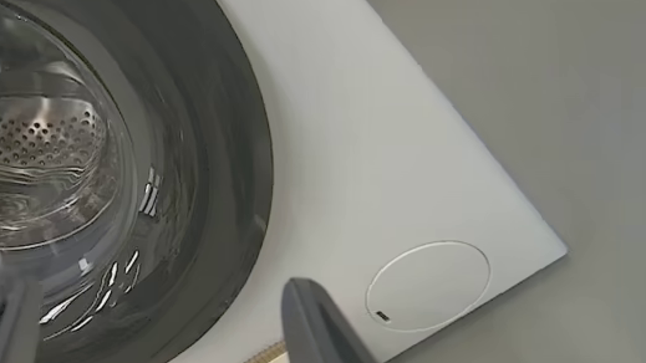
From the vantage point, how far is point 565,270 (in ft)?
1.978

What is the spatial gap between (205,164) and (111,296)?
0.488 ft

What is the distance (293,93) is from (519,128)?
372mm

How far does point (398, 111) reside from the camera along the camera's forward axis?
1.527 ft

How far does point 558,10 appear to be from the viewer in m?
0.813

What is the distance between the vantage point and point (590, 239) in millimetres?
608

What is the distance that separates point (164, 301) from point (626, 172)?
420 mm

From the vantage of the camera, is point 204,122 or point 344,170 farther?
point 344,170

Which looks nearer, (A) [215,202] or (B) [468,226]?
(A) [215,202]

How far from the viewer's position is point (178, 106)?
386 mm

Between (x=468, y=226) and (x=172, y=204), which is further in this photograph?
(x=468, y=226)

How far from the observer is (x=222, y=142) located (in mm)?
399

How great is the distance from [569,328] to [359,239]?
18.6 cm

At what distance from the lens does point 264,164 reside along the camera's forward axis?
41.5 centimetres

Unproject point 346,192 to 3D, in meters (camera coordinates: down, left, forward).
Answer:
(0.008, -0.017, 0.498)

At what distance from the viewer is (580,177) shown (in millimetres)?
653

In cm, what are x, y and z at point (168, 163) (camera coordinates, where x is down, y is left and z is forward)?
(-1.3, 10.3, 41.8)

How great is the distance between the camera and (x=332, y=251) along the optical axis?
20.81 inches

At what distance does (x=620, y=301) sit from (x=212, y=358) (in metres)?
0.334

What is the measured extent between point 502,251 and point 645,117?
0.200 m

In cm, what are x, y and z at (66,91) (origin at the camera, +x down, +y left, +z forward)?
(-6.9, 18.8, 43.9)
